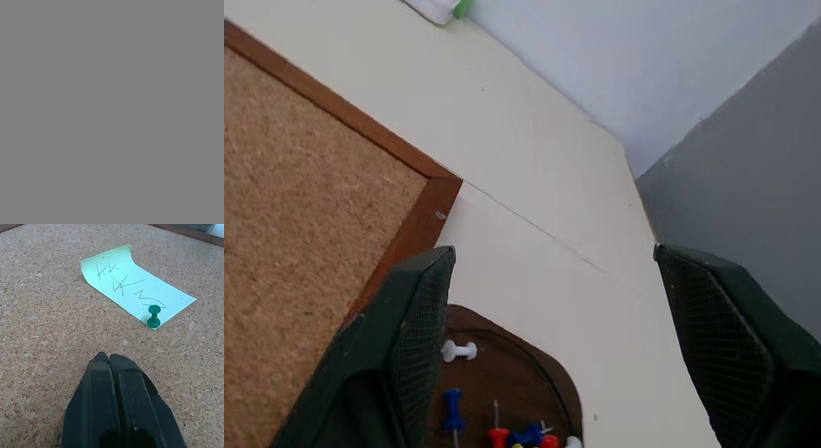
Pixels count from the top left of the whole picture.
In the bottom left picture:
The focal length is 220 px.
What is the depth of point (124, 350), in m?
0.118
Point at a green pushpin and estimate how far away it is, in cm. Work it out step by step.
Position in the image: (153, 317)
Edges: (153, 304), (153, 328)
Span in pixels = 328 - 304 = 24 px
Actual span ≈ 1.4 cm
Distance = focal length * actual span / span in pixels = 220 * 1.4 / 24 = 12.8 cm
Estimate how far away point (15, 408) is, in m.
0.091
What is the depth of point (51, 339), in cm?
11.9
